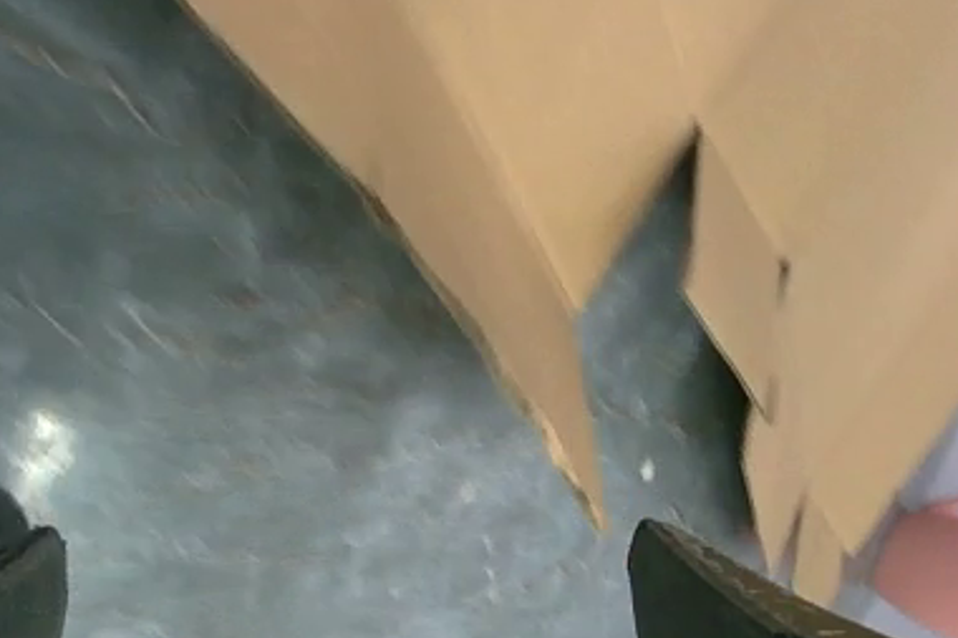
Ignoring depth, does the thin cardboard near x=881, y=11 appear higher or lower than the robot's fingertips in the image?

higher

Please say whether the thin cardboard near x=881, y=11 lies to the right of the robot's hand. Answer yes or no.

yes

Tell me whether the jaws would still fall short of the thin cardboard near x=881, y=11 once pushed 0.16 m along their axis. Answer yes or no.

yes

